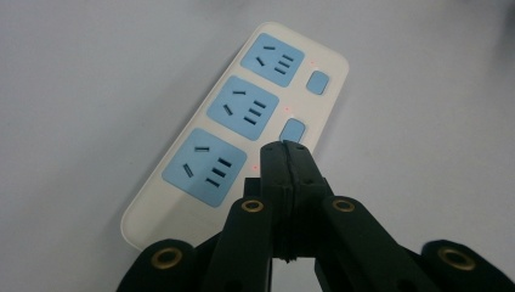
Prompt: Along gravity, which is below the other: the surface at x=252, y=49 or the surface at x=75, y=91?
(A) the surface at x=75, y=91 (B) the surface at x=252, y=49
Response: A

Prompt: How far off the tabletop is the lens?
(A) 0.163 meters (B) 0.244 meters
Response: A

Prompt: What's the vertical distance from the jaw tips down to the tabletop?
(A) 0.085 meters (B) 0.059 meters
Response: B

